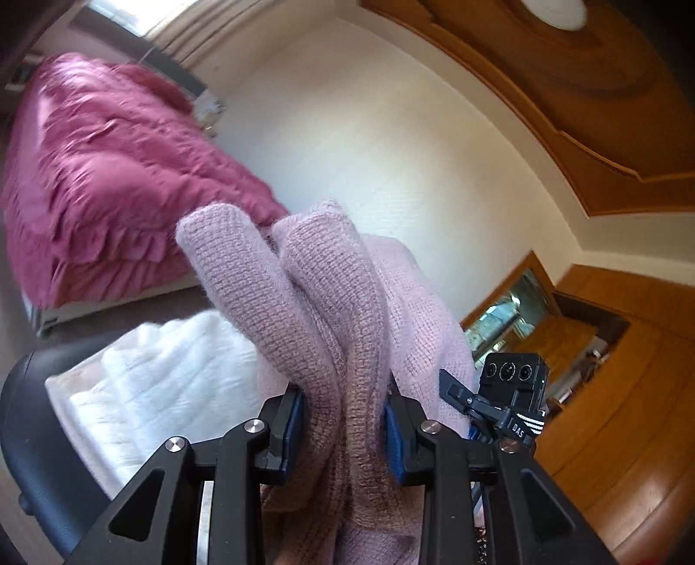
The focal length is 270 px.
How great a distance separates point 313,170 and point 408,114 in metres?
1.143

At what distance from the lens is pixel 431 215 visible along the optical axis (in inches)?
91.85

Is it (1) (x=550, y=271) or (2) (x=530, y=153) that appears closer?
(2) (x=530, y=153)

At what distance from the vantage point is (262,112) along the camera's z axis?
7.240 feet

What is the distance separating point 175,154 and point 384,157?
2.075 m

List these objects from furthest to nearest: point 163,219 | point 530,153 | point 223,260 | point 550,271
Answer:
point 550,271 > point 530,153 > point 163,219 > point 223,260

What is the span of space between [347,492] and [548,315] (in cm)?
340.1

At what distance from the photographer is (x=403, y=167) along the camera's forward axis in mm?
2259

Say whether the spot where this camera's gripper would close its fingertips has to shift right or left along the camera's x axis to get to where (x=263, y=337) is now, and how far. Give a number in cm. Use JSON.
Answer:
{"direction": "left", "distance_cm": 2.7}

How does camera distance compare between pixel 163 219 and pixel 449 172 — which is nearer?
pixel 163 219

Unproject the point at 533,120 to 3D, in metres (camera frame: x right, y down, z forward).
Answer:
(1.789, -1.721, 1.555)

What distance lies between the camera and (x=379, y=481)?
0.088 meters

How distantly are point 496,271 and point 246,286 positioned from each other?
279.7 centimetres

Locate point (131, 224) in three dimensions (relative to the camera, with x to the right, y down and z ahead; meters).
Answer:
(-0.458, -0.173, 0.426)

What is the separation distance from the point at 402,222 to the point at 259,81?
2290 mm

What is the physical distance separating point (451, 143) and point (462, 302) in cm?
161.8

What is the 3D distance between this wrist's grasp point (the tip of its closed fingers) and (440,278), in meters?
2.507

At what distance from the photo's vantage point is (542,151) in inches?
68.65

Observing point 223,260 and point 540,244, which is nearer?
point 223,260

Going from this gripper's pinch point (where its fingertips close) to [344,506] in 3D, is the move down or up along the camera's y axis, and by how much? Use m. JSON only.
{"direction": "down", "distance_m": 0.053}

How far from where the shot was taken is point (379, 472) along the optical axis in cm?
8.8

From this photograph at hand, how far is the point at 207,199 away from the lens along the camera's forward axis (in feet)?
2.268

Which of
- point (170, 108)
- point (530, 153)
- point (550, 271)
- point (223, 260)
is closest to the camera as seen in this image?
point (223, 260)

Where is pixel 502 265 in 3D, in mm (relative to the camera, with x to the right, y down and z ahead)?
(1633, -388, 2344)

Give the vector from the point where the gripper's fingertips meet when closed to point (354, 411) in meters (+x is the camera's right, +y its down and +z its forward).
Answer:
(0.005, 0.005, -0.037)

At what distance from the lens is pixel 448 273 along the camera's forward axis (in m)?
2.421

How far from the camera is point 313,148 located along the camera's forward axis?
7.505 feet
